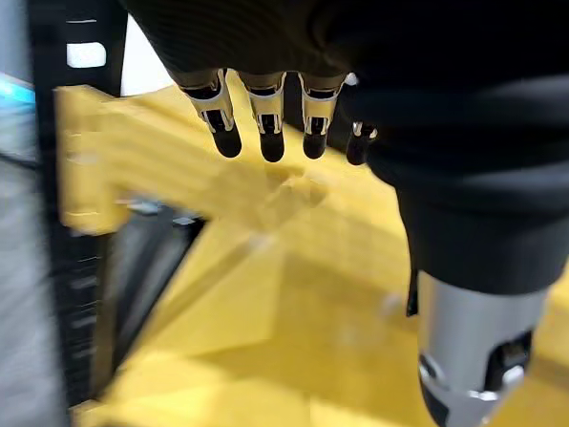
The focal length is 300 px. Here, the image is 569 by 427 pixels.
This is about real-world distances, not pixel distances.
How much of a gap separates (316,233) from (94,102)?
0.144 metres

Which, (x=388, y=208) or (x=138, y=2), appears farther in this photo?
(x=388, y=208)

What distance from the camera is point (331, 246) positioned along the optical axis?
193 millimetres

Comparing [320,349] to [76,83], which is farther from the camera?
[320,349]

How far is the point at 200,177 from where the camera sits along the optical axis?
179 mm

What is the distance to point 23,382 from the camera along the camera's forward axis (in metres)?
0.406

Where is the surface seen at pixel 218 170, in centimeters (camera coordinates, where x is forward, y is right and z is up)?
(17.7, -3.9, 2.5)

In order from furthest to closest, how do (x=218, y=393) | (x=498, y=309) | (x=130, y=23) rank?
1. (x=218, y=393)
2. (x=130, y=23)
3. (x=498, y=309)

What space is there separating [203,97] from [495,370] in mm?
134

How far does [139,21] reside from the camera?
75mm

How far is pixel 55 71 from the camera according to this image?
0.533 ft

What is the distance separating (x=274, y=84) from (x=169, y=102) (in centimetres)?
7.5

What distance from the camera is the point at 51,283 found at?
250 mm

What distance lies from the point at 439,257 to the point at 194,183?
0.150 m

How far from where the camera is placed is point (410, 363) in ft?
1.510

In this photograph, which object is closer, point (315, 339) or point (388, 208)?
point (388, 208)

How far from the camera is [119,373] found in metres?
0.348

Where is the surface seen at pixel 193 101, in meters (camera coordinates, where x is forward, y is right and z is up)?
(0.132, -0.039, 0.048)

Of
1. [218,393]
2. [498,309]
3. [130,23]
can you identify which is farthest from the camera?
[218,393]

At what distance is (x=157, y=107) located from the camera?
0.174 m

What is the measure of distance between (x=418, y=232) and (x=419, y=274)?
0.013 m

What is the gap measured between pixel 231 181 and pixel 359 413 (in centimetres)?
36.0

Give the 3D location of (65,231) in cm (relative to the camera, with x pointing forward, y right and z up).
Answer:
(21.8, -15.8, -1.3)
